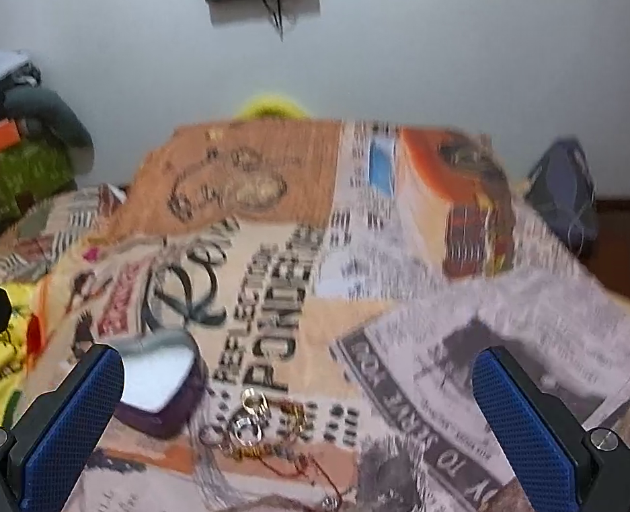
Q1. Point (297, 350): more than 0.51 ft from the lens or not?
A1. Yep

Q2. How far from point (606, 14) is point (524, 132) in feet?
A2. 2

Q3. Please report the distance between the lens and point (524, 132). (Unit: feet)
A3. 5

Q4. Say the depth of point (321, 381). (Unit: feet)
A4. 1

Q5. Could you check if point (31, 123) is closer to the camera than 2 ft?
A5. Nope

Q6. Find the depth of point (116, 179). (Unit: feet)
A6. 6

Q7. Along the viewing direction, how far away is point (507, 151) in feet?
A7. 5

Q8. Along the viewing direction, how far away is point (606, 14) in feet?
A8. 4

